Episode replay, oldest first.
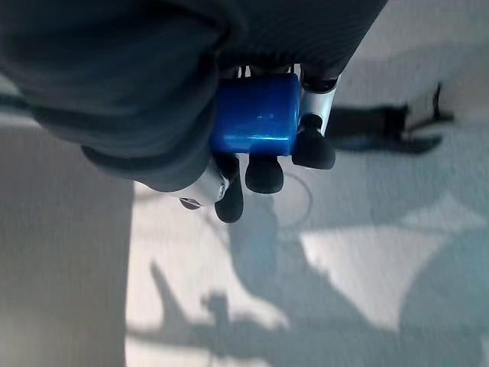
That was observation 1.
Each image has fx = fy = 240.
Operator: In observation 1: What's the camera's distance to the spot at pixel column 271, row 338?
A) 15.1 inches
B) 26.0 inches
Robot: A
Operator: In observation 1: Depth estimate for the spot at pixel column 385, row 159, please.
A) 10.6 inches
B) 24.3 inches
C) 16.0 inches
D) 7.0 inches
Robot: C
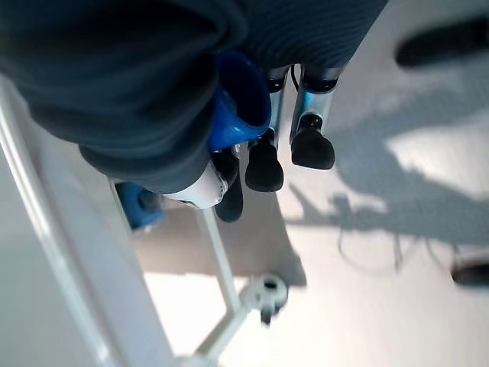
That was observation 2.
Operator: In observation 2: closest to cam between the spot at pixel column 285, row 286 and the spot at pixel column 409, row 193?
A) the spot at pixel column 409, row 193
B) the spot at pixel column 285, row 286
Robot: A
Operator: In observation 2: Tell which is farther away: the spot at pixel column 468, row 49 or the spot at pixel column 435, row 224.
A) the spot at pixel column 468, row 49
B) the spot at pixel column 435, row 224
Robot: B
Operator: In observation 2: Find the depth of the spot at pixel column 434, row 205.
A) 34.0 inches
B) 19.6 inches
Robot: B
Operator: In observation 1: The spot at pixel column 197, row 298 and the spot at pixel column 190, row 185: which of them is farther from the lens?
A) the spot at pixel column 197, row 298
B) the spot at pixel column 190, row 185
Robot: A
